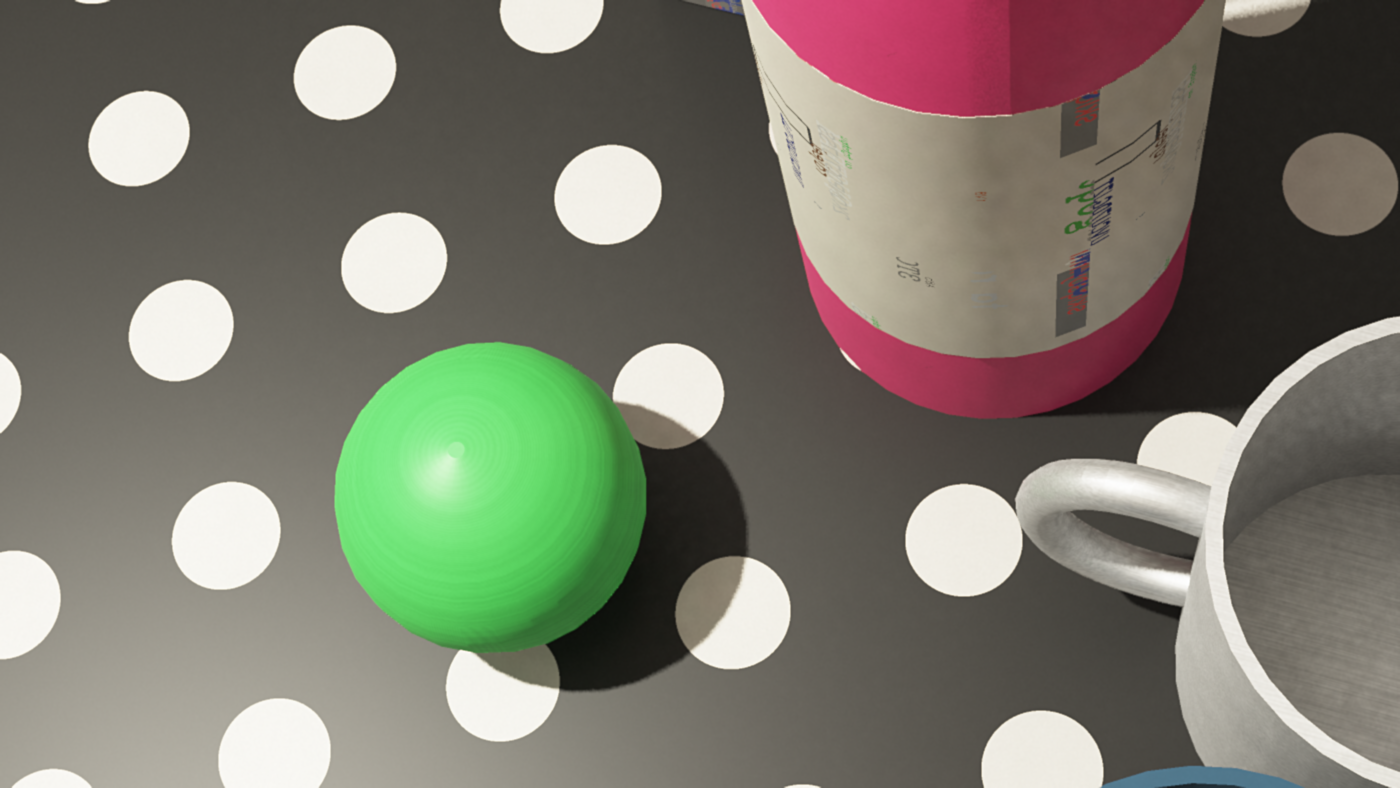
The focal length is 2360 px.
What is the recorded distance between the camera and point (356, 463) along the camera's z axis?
1.608 feet

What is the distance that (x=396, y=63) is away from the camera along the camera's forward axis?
58.6 cm

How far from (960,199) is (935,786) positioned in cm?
14.8

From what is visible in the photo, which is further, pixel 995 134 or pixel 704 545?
pixel 704 545

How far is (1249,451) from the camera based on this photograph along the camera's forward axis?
442 millimetres

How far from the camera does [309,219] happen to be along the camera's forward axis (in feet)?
1.89

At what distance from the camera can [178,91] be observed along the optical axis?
0.59 m

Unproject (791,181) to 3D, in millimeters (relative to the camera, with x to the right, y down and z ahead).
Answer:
(18, -43, 473)

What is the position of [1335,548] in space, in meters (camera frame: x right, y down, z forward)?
(0.137, 0.033, 0.511)

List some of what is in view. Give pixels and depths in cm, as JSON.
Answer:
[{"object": "ball", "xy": [490, 498], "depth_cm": 47.6}]

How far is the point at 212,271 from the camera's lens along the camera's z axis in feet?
1.88

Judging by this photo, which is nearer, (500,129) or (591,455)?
(591,455)

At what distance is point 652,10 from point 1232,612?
0.23 meters

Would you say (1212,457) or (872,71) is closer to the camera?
(872,71)

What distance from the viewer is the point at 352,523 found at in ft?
1.61

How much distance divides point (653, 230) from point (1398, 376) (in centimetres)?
18.4

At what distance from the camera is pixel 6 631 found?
1.803ft

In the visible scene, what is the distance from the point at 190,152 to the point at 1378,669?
1.005 feet
